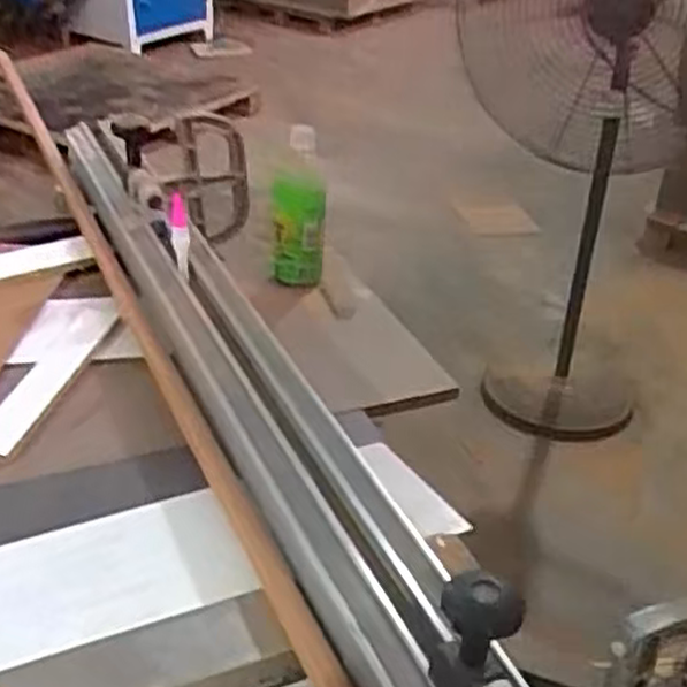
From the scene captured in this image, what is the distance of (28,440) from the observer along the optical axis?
0.90 m

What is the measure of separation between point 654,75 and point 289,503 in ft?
4.97

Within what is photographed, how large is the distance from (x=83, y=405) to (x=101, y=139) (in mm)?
543

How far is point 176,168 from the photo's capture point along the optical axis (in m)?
1.15

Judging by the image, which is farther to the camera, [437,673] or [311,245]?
[311,245]

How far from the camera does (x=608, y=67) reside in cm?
189.8

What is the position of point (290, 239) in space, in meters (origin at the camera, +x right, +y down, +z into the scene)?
(-0.069, -0.132, 1.174)

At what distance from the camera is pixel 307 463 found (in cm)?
74.2

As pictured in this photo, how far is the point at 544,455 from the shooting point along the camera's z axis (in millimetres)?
2162

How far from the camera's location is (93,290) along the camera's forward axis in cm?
112.8

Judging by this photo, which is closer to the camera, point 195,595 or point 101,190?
point 195,595

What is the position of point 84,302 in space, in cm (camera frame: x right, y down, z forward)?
(-31.8, -4.9, 110.5)

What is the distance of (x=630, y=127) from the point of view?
2.05 meters

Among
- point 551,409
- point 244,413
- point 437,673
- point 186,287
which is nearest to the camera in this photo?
point 437,673

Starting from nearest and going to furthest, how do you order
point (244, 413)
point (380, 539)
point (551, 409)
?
point (380, 539), point (244, 413), point (551, 409)

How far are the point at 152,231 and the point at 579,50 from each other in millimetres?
1172

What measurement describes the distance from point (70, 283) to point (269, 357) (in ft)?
1.28

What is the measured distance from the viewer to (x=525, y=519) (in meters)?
1.99

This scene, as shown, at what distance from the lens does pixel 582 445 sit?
2.16 m

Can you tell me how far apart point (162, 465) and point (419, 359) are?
0.34m

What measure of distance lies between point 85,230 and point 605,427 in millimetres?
1424

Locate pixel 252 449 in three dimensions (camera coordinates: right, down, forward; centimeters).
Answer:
(-8.2, 9.6, 80.1)

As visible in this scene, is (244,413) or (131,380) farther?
(131,380)
